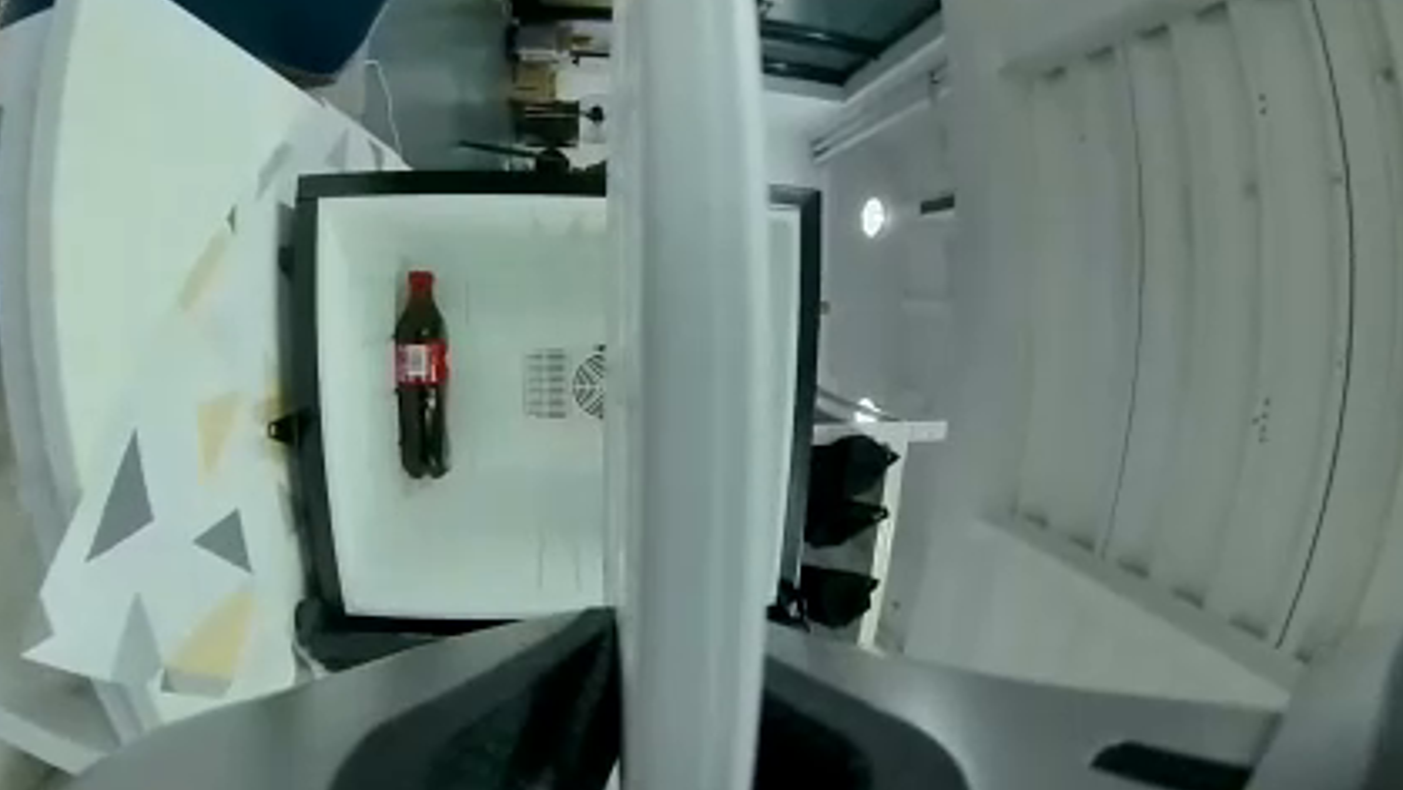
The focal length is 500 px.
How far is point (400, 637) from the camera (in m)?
0.40
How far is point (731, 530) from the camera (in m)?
0.06
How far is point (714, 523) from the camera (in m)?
0.06
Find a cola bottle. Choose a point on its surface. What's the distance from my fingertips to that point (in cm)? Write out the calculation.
Where the fingertips would meet: pixel (665, 604), depth ≈ 11.0 cm
Cola bottle: pixel (420, 326), depth ≈ 54.0 cm
Ahead = object depth − fingertip depth = 54.0 − 11.0 = 43.0 cm
Right of the fingertips ≈ -24.3 cm
Down from the fingertips ≈ -10.5 cm
Total distance = √(ahead² + right² + down²) = √(43.0² + (-24.3)² + (-10.5)²) = 50.5 cm
